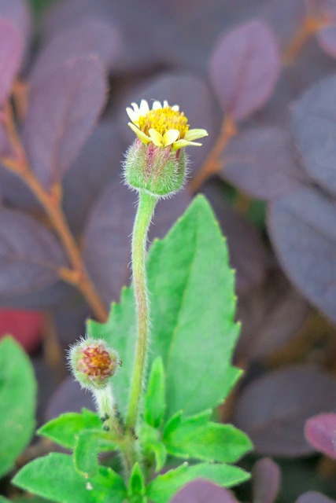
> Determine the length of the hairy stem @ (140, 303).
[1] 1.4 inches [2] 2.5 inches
1
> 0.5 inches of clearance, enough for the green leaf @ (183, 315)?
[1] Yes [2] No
2
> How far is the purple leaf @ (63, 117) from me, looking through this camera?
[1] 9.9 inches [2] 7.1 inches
2
